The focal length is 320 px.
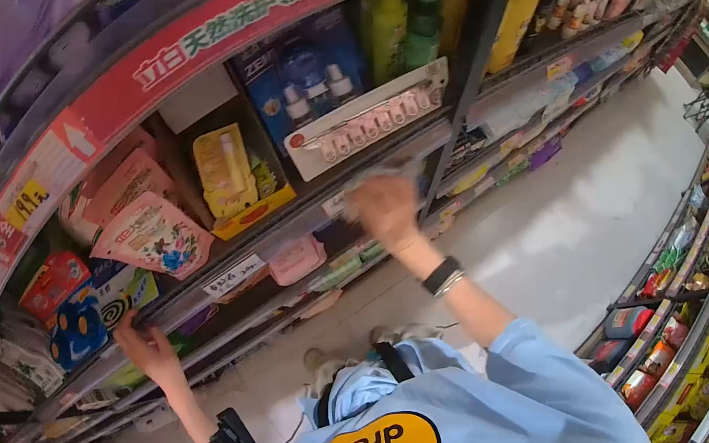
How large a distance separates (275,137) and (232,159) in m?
0.065

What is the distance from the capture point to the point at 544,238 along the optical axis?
4.687 ft

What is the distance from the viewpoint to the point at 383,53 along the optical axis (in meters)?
0.359

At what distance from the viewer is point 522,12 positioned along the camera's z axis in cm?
32.9

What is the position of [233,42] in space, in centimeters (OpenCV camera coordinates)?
(-6.7, -9.3, 14.4)

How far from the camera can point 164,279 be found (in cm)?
38.7

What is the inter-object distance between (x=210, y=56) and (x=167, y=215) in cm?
23.5

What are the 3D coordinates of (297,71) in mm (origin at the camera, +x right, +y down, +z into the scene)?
(-74, -181, 359)

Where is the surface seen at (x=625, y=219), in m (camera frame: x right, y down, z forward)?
(1.518, 0.014, 1.348)

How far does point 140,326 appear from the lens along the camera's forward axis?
14.68 inches

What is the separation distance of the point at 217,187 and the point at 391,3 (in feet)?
1.022

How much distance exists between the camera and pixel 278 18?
0.479 ft

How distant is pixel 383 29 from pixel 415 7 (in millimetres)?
46

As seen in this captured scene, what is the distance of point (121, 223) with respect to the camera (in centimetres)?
27.5

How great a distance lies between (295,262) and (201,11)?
0.552 m

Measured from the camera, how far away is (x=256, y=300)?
0.728 meters

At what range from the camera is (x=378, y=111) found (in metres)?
0.398

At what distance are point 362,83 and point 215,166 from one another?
0.742ft
